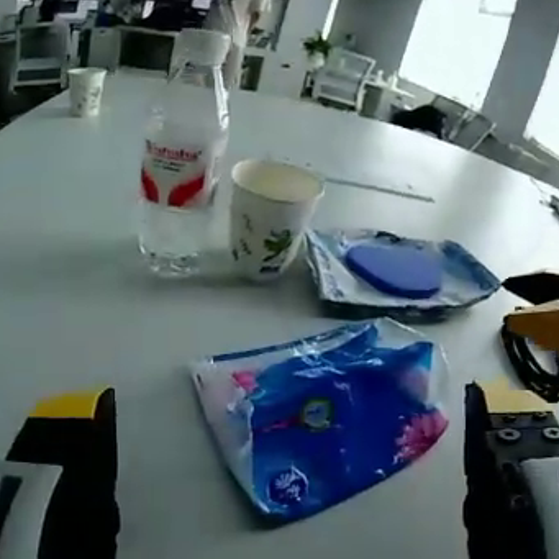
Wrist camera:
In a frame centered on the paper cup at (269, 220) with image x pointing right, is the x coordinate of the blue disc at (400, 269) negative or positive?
Positive.
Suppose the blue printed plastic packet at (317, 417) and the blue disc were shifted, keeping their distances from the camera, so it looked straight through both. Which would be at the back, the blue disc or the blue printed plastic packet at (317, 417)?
The blue disc.
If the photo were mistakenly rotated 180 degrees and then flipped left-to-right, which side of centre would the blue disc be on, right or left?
Right.
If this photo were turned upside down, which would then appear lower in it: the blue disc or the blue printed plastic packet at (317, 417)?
The blue disc.
